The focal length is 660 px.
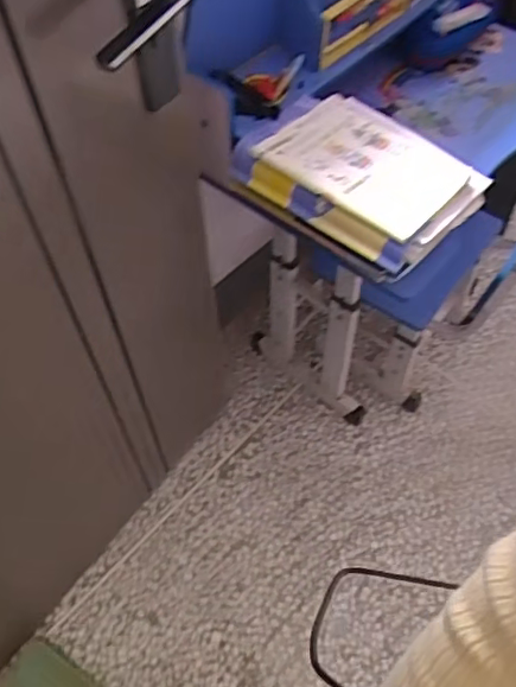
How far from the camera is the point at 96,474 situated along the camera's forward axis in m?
1.41

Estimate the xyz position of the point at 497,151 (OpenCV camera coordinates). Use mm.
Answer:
(374, -300, 1024)

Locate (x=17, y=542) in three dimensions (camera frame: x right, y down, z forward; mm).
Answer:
(-500, 413, 1400)

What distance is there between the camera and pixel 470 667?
35.4cm

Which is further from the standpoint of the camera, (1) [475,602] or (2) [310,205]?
(2) [310,205]

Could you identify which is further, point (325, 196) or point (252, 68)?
point (252, 68)

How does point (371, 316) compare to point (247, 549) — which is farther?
point (371, 316)

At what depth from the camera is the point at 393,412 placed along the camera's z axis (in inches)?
58.65

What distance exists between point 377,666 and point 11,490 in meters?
0.79

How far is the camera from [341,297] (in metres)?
1.19

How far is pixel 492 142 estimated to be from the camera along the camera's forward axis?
41.14 inches

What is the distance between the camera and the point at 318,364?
155.9 cm

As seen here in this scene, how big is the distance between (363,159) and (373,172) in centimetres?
2.9

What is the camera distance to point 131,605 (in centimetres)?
128.9

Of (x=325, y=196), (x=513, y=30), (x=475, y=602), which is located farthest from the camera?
(x=513, y=30)

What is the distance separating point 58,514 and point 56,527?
29mm

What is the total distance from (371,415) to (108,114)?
853 millimetres

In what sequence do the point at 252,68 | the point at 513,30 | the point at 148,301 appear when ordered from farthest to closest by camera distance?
the point at 148,301 > the point at 513,30 > the point at 252,68

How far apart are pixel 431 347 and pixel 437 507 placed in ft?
1.25

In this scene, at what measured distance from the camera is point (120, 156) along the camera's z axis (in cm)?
108.3

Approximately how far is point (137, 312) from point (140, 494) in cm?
39.3

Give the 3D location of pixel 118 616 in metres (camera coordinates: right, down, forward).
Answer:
(-0.265, 0.516, 1.278)

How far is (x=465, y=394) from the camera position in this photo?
4.970 feet
